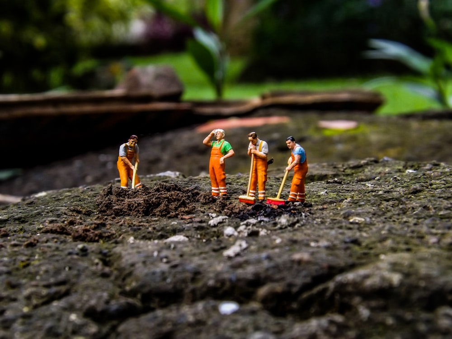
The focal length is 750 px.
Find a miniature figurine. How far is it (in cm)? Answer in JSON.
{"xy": [218, 161], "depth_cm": 23.2}
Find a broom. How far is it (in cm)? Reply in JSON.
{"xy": [247, 196], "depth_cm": 22.6}
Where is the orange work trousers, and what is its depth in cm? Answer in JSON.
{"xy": [217, 172], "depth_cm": 23.2}
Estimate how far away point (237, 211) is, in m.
0.219
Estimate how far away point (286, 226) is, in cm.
20.9
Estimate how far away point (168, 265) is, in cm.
19.1
